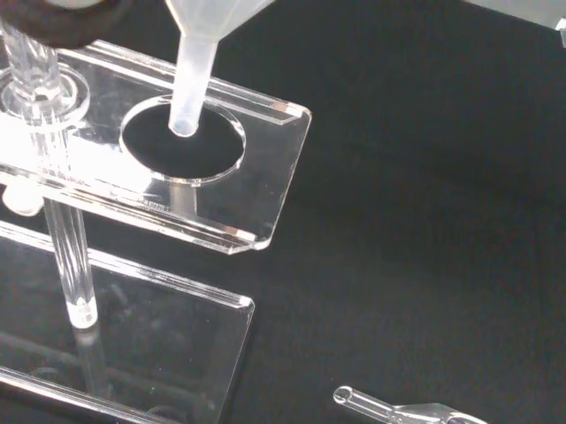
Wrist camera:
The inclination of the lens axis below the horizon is 50°.
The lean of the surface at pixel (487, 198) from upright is 90°.
